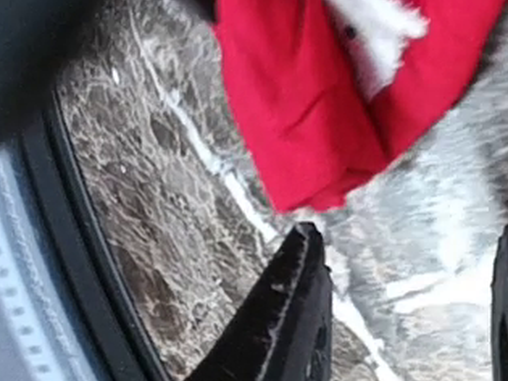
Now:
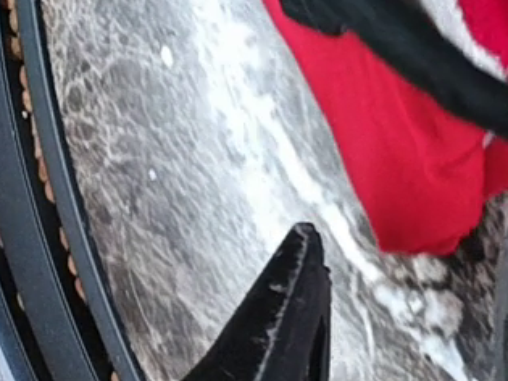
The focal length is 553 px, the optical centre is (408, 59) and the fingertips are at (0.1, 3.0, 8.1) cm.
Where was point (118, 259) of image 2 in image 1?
[117, 241]
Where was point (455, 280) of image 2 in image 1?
[334, 235]
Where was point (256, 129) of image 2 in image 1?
[172, 118]
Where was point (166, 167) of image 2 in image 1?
[129, 162]
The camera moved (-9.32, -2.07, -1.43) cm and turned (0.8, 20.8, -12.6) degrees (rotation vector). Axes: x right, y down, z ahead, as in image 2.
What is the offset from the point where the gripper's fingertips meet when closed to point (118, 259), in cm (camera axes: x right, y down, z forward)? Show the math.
Same point in image 1: (117, 241)
Lens distortion: too large to triangulate
Depth by eye ≈ 14.3 cm
Right of the camera ≈ -8.7 cm
Down from the camera ≈ 6.0 cm
From the fingertips = (right, down, depth) - fingertips = (-8.7, 6.0, 14.3) - (0.1, 3.0, 8.1) = (-8.8, 3.0, 6.2) cm
Would closing now pinch that exact spot? no
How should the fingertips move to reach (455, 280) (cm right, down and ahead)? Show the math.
Same point in image 1: (334, 235)
Lens distortion: significant, but it mostly cancels in the depth
Corrected for the turn = (334, 235) rotated by (-0.8, -20.8, 12.6) degrees = (63, 221)
Parallax in x = 63 - 455 = -392 px
Pixels from centre = 63 - 408 = -345 px
Depth = (focal length * move right - pixels from centre * move ahead) / parallax = (553 * (-9.32) - (-345) * (-1.43)) / (-392) = (-5153.96 - 493.35) / (-392) = -5647.31 / (-392) = 14.4 cm
Right of the camera ≈ 1.3 cm
Down from the camera ≈ 6.1 cm
From the fingertips = (right, down, depth) - fingertips = (1.3, 6.1, 14.4) - (0.1, 3.0, 8.1) = (1.2, 3.1, 6.3) cm
Would closing now pinch that exact spot? no
